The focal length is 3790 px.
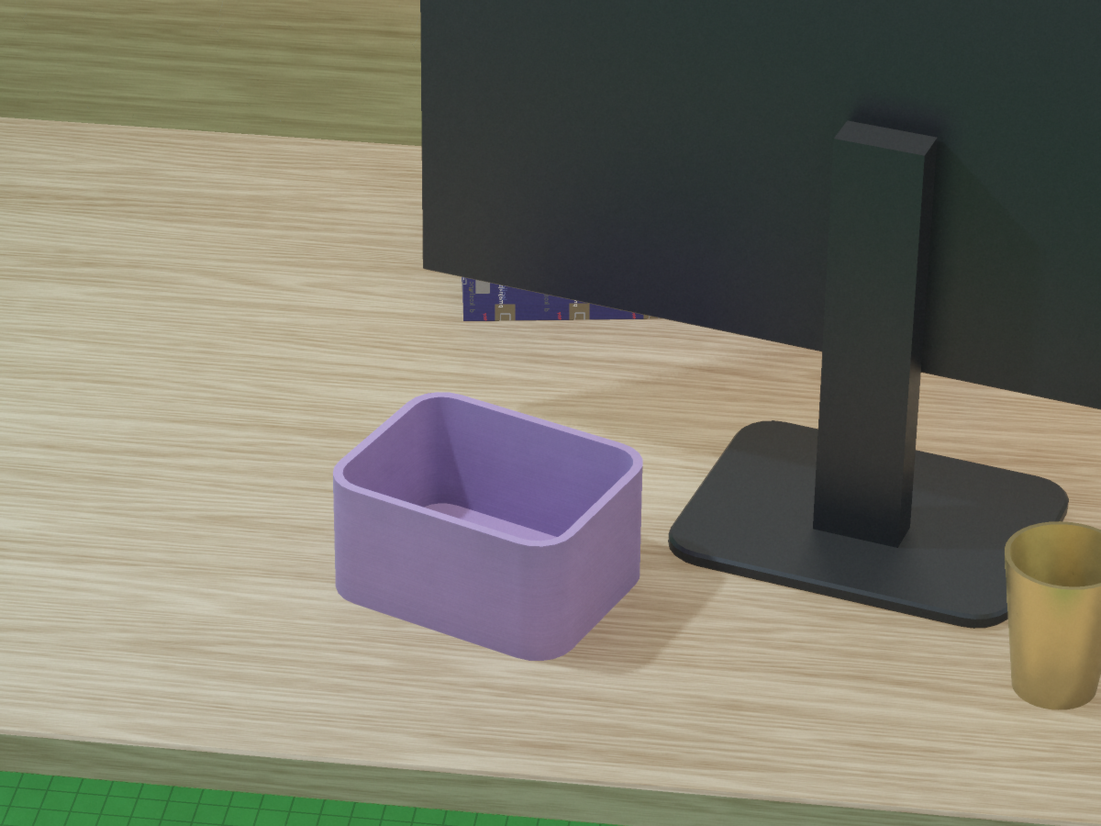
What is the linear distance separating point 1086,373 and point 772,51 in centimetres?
26.7

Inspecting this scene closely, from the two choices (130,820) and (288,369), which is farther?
(130,820)

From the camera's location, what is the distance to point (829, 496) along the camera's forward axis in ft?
7.624

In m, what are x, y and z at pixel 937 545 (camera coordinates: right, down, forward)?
(0.237, 0.081, 2.326)

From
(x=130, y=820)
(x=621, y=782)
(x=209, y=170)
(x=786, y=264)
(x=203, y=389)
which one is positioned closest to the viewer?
(x=621, y=782)

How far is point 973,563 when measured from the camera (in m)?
2.309

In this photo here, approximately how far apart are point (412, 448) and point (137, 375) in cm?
26.0

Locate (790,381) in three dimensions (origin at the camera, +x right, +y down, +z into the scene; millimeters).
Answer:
(159, -21, 2512)

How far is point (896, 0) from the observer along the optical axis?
85.47 inches

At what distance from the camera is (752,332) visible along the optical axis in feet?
7.608

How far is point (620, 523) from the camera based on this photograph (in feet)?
7.410

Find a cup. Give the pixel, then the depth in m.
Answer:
(1054,613), 2.153 m

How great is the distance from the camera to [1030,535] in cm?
219.5

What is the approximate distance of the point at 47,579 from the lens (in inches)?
90.65

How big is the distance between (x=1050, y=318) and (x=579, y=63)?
12.57 inches

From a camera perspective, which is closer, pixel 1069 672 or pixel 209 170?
pixel 1069 672

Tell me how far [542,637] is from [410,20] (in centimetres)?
80.6

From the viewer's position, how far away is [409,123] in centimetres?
294.4
